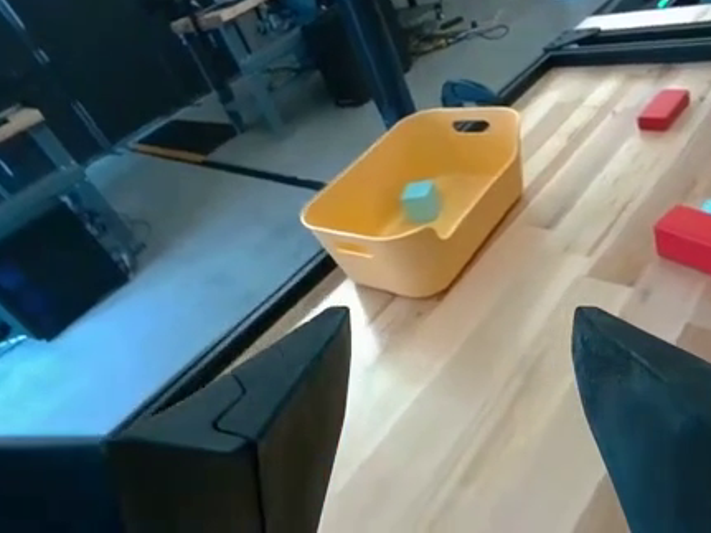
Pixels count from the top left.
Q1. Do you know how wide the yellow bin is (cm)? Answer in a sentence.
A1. The width across the yellow bin works out to 21.8 centimeters.

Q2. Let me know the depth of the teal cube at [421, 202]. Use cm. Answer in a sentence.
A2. By my estimate, the teal cube at [421, 202] is 53.4 centimeters from the camera.

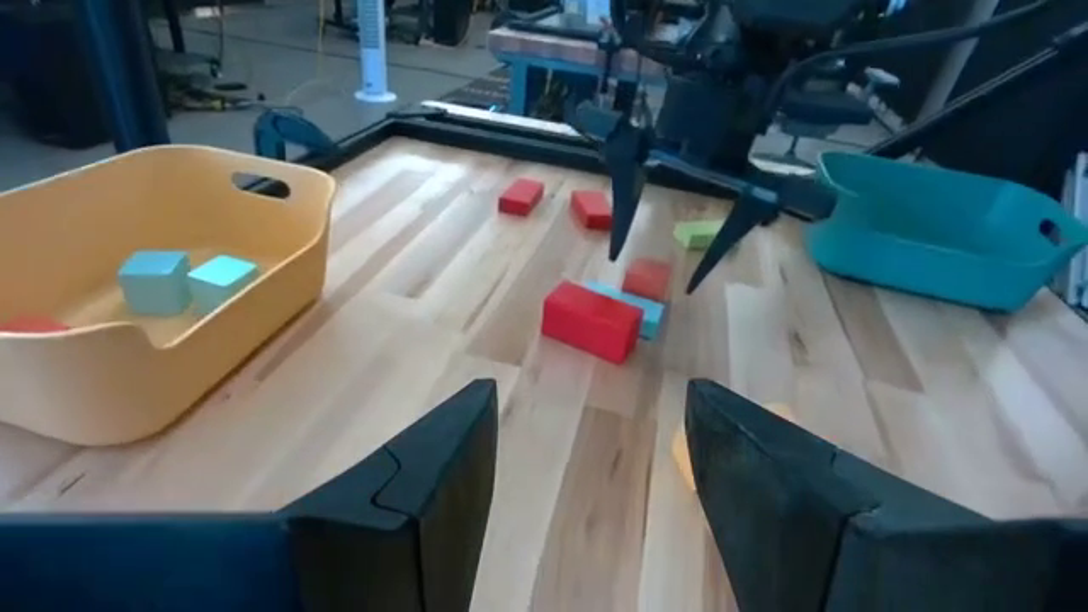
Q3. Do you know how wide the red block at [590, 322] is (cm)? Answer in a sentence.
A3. The width across the red block at [590, 322] works out to 3.9 centimeters.

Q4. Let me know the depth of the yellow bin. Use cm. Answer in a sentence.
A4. By my estimate, the yellow bin is 23.5 centimeters from the camera.

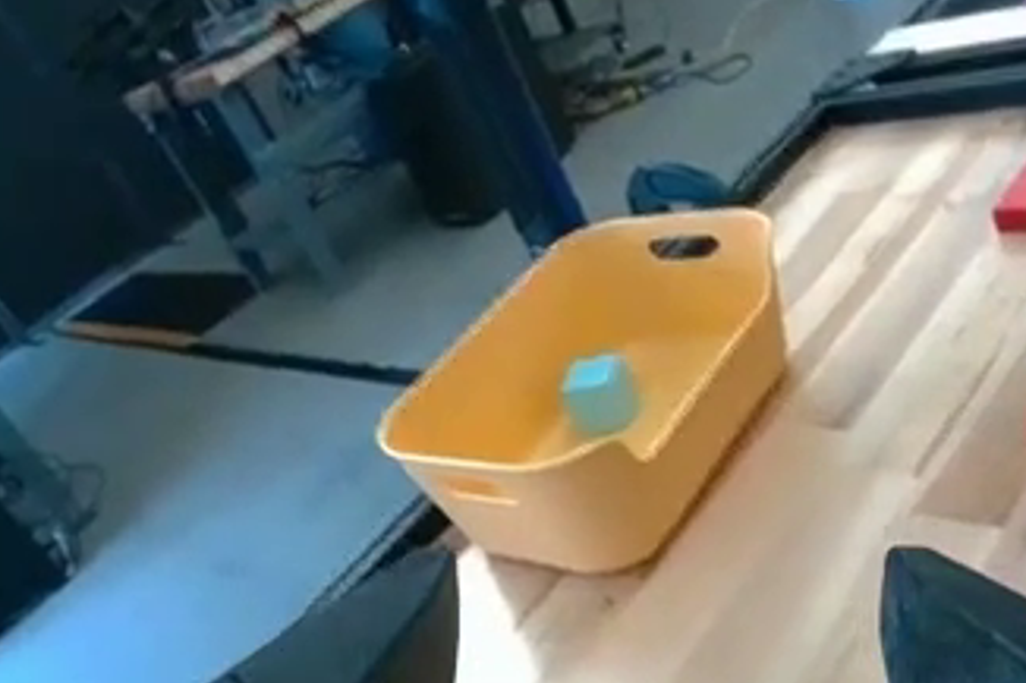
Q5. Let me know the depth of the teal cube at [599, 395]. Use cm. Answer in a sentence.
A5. By my estimate, the teal cube at [599, 395] is 54.7 centimeters from the camera.

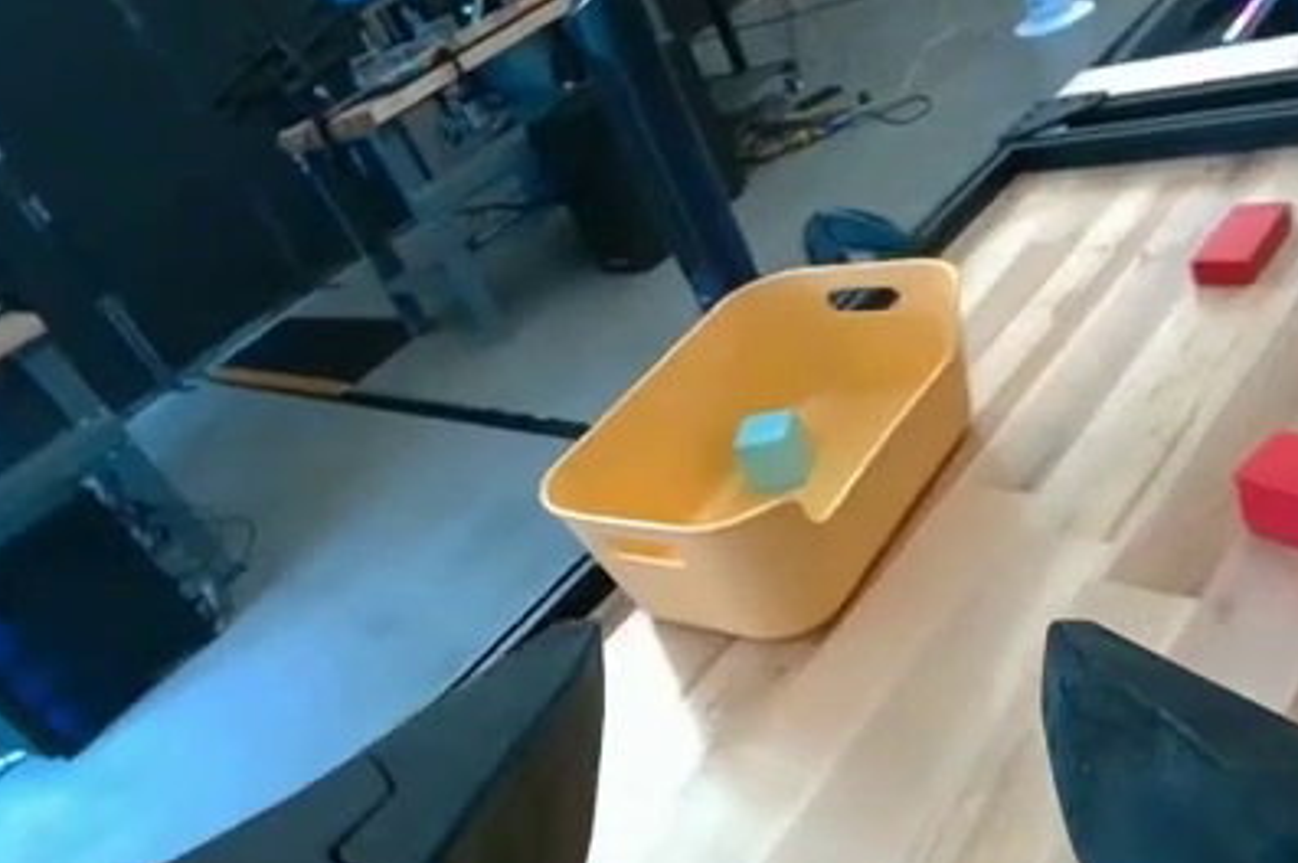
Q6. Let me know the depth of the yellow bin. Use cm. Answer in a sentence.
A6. By my estimate, the yellow bin is 42.5 centimeters from the camera.

